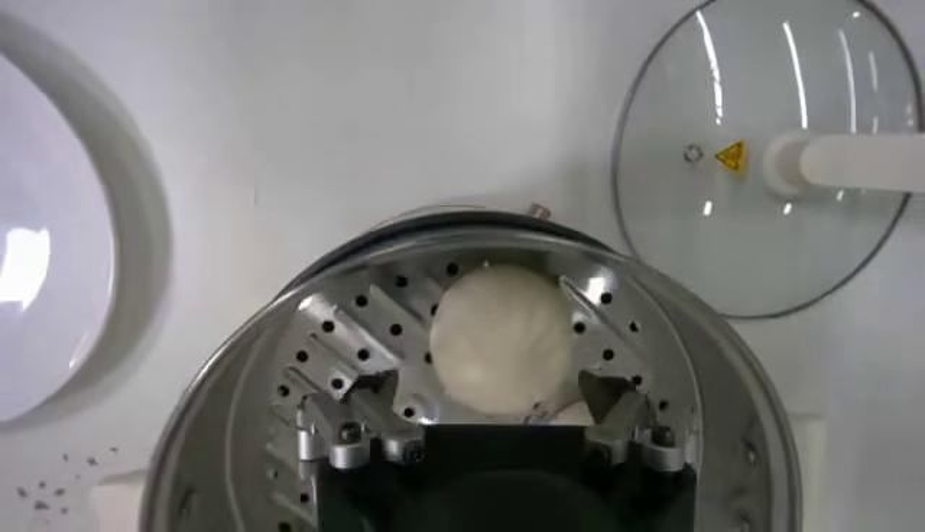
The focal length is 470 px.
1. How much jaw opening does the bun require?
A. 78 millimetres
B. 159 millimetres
A
